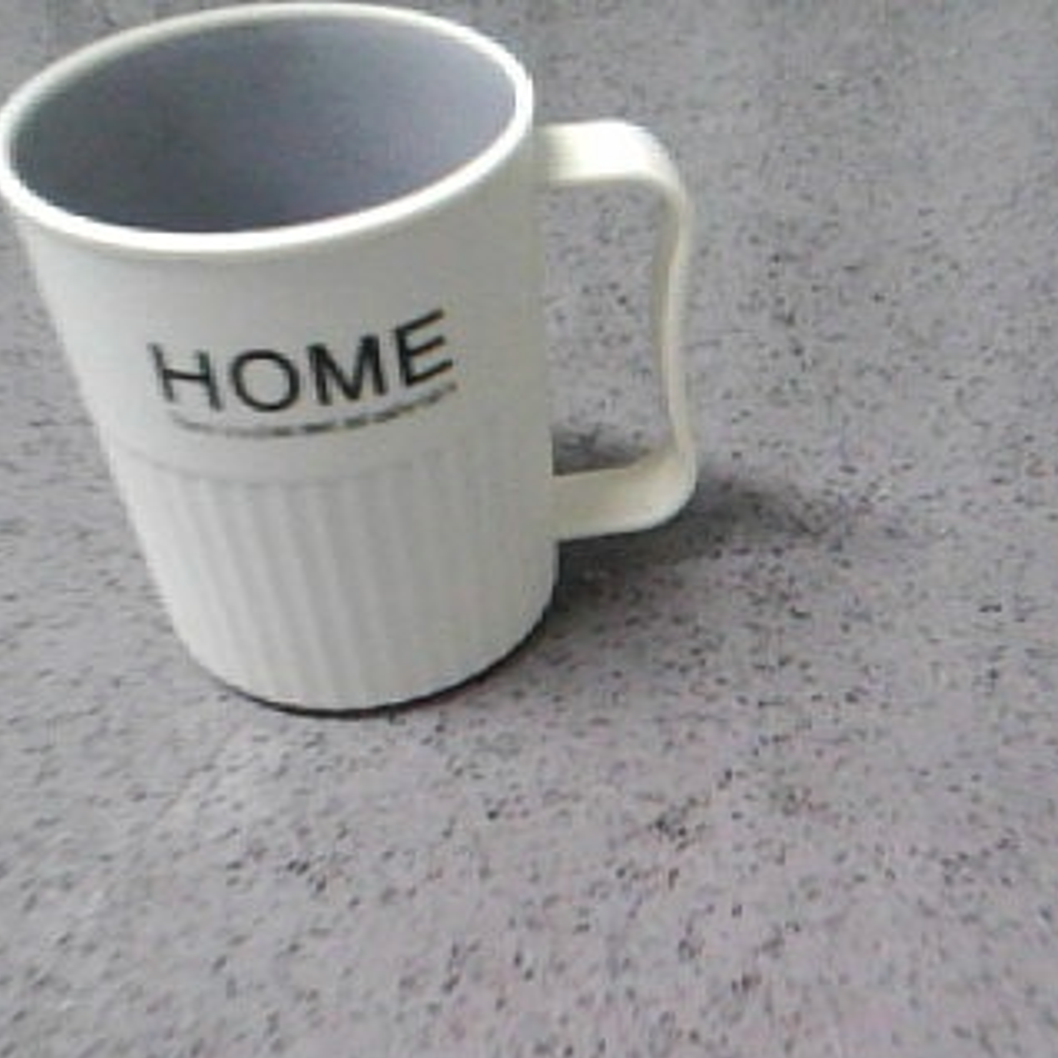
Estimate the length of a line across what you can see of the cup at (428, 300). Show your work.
True size: about 9.6 cm
Edges: (98, 434), (687, 197)
Apparent size = sqrt((687 - 98)^2 + (434 - 197)^2) = 635 px
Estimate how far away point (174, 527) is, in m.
0.26
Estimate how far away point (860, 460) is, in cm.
33.9
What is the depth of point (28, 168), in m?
0.23
